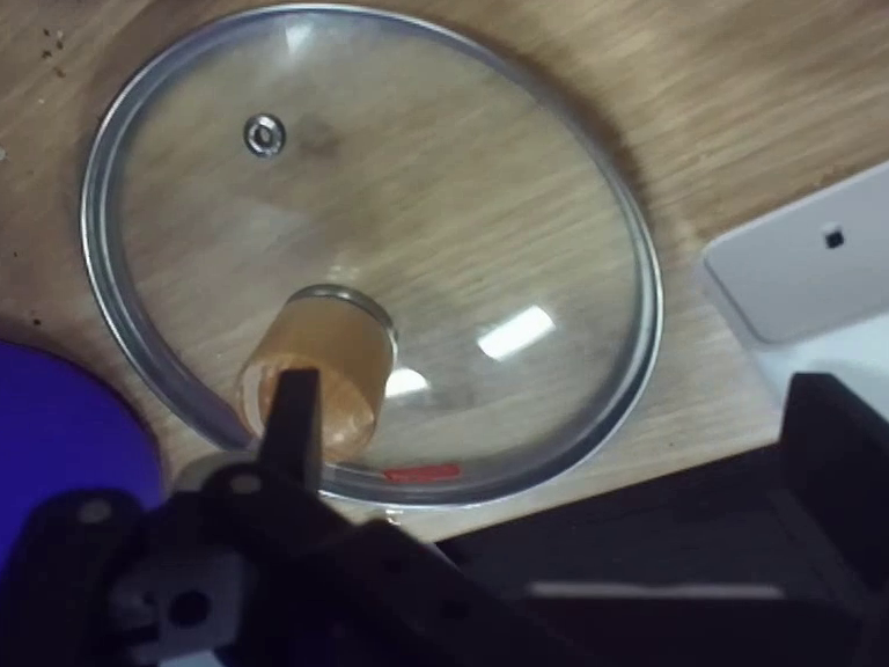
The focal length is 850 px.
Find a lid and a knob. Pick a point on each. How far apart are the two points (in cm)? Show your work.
Lid: pixel (399, 203), depth ~ 23.2 cm
Knob: pixel (342, 339), depth ~ 20.8 cm
Offset across the image ~ 3.9 cm
Depth offset = 23.2 - 20.8 = 2.4 cm
Distance = sqrt(offset across the image**2 + depth offset**2) = sqrt(3.9**2 + 2.4**2) = 4.6 cm
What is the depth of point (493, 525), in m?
0.325
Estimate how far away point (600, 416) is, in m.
0.252
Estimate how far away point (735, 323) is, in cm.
17.8
